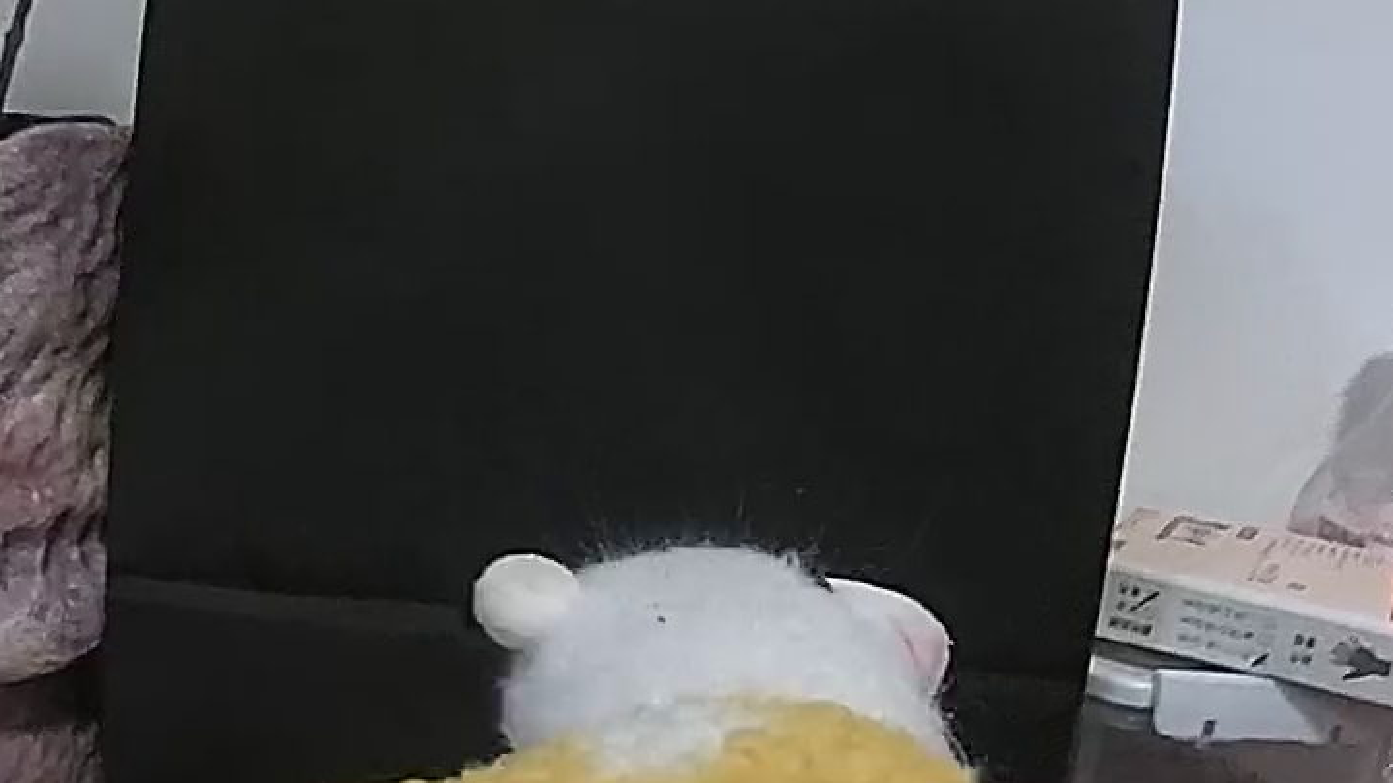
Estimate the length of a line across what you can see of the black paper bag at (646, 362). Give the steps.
Actual size ≈ 25.1 cm
Endpoints: (118, 323), (1130, 398)
Size in pixels = √((1130 - 118)² + (398 - 323)²) = 1015 px
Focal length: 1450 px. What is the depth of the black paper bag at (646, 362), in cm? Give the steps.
Distance from the camera = focal length × actual size / size in pixels = 1450 × 25.1 / 1015 = 35.9 cm
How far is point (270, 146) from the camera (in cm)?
33.7
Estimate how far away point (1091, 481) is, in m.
0.339
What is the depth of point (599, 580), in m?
0.181
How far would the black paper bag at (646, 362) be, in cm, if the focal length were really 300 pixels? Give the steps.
Distance from the camera = focal length × actual size / size in pixels = 300 × 25.1 / 1015 = 7.4 cm
